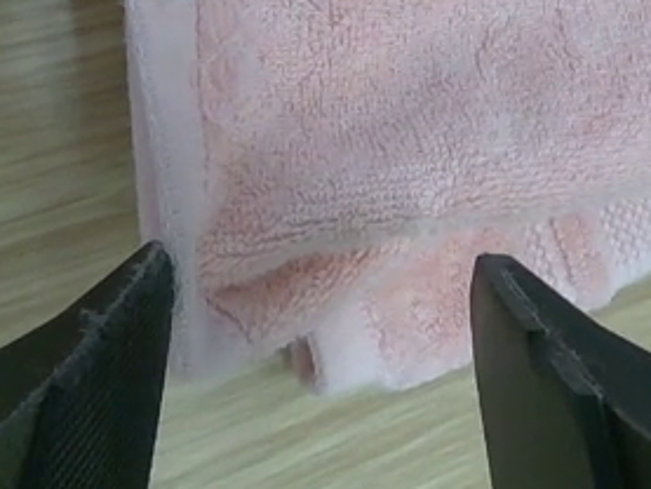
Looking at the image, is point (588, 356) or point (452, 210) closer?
point (588, 356)

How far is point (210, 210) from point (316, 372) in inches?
1.95

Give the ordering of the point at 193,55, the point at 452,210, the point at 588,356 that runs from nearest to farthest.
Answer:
the point at 588,356 < the point at 193,55 < the point at 452,210

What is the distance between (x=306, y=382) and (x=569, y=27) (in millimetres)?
101

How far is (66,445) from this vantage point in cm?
9.2

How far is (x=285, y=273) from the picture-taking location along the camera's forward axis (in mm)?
197

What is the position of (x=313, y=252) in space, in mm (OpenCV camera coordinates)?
(-2, 1, 194)

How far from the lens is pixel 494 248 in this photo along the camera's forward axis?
230 mm

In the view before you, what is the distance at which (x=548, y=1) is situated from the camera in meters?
0.198

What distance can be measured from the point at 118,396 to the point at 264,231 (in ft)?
0.260

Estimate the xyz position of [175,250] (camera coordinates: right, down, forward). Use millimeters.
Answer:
(-30, 1, 187)

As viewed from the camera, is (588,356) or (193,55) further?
(193,55)

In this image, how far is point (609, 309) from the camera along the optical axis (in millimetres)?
253

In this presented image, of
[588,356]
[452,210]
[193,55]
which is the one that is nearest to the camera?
[588,356]

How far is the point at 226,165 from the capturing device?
18.6 centimetres

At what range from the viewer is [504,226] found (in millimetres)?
221

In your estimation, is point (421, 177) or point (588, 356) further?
point (421, 177)

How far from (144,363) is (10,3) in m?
0.088

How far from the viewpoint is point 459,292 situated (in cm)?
22.9

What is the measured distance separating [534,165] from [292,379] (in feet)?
0.247

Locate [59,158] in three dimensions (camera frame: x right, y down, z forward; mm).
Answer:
(-54, -18, 190)

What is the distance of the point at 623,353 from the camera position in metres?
0.101

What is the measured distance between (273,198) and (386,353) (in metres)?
0.055
